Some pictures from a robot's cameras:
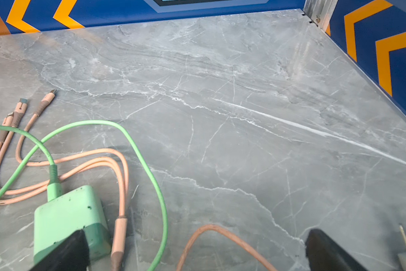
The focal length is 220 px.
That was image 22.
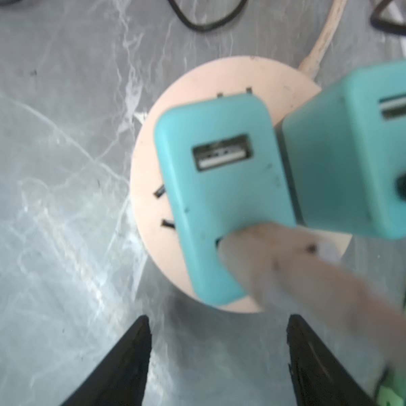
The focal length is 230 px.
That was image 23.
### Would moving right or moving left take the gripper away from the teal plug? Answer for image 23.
left

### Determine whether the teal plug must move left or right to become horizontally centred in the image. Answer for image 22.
right

